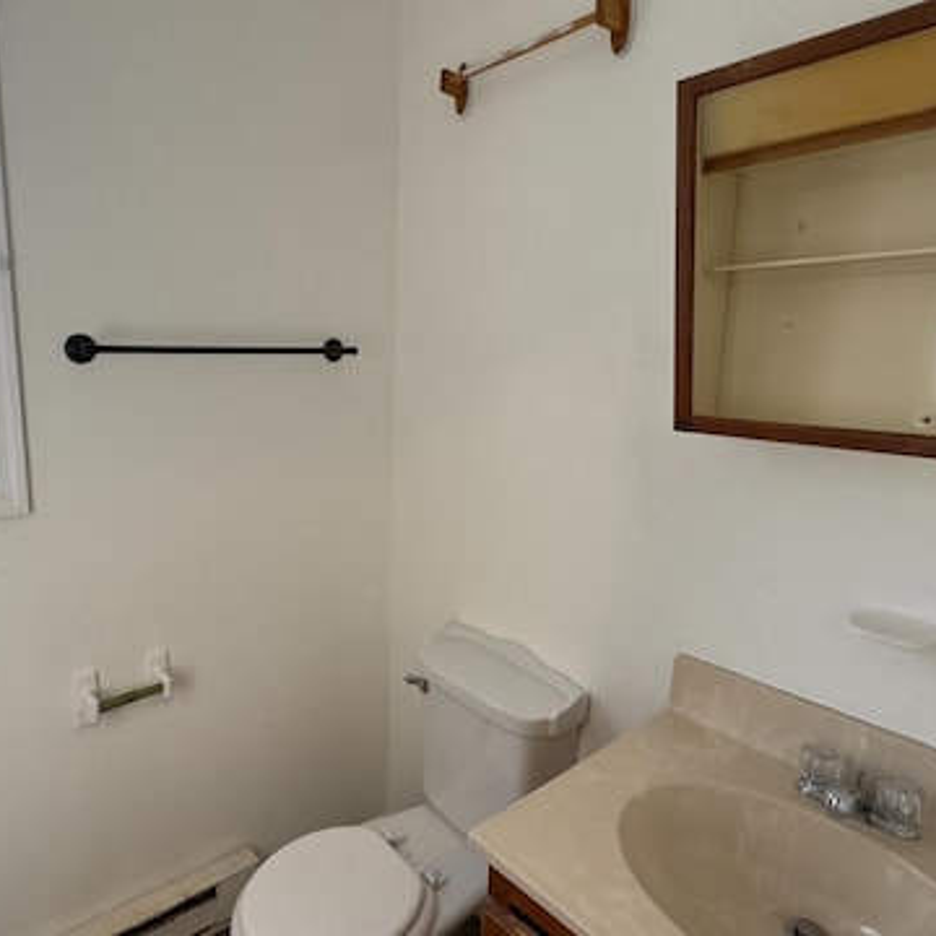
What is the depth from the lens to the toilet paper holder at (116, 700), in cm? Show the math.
Edges: (78, 701), (173, 674)
Actual size parallel to the image plane ≈ 22.3 cm
Apparent size = √((173 - 78)² + (701 - 674)²) = 99 px
Focal length ≈ 660 px
Distance from the camera = focal length · actual size / apparent size = 660 · 22.3 / 99 = 148.7 cm
